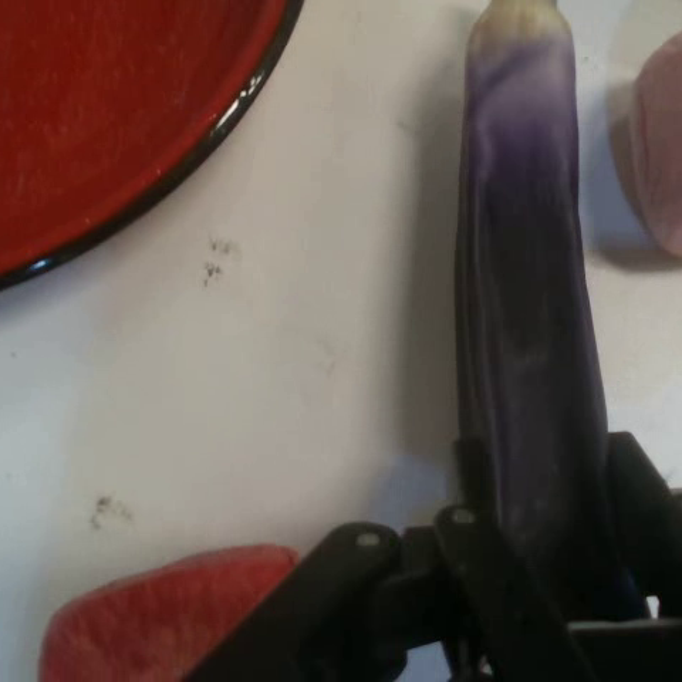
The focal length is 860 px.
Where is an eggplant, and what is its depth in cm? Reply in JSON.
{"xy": [533, 412], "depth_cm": 18.0}
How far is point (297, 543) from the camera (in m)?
0.235
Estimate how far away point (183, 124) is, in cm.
22.3
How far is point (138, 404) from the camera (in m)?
0.238
